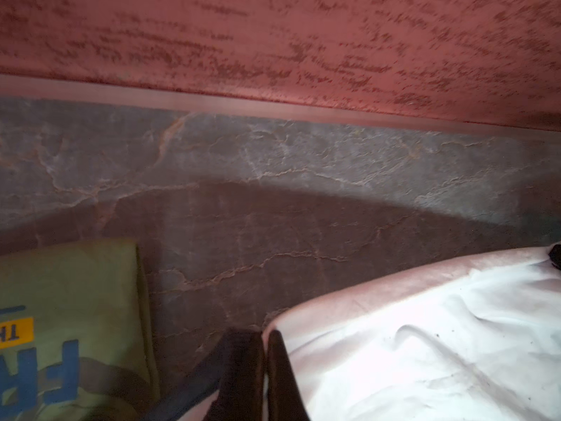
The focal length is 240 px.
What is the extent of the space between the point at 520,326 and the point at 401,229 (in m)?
0.13

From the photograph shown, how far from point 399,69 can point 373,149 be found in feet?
0.23

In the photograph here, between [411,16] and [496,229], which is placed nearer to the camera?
[411,16]

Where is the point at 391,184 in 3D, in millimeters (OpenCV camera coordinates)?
(113, -25, 254)

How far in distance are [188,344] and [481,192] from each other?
34.3 cm

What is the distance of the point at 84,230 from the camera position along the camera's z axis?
6.14 inches

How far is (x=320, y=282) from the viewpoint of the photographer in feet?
0.67

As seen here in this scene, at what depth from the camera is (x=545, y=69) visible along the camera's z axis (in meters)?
0.26

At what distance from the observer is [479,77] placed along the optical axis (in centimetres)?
25.9

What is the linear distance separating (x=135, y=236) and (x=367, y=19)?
0.23m

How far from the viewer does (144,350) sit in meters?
0.14

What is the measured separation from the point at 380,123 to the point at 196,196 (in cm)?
21.2

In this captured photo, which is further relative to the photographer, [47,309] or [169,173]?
[169,173]

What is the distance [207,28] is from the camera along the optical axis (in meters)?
0.17

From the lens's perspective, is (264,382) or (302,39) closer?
(264,382)

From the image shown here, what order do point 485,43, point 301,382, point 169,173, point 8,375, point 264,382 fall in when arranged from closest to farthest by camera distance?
point 264,382
point 8,375
point 301,382
point 169,173
point 485,43

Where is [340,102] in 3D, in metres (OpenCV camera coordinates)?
(0.065, -0.111, 0.266)

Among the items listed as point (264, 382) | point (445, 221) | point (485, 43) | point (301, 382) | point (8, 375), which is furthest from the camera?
point (445, 221)

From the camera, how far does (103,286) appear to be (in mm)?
128

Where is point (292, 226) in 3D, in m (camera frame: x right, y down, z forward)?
(0.010, 0.013, 0.208)

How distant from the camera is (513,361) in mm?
230

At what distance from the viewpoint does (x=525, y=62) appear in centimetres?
24.6

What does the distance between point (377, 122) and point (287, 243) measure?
0.553 ft
